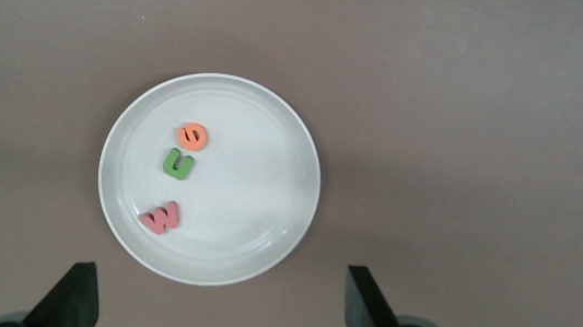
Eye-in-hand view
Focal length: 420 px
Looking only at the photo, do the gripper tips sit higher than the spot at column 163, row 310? Yes.
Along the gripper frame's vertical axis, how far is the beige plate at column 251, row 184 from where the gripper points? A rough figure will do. You'd move 3 centimeters down.
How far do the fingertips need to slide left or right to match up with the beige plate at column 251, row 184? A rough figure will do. 1 centimeter right.
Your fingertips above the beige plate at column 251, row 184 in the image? No.
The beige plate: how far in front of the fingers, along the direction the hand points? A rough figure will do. 24 centimeters.
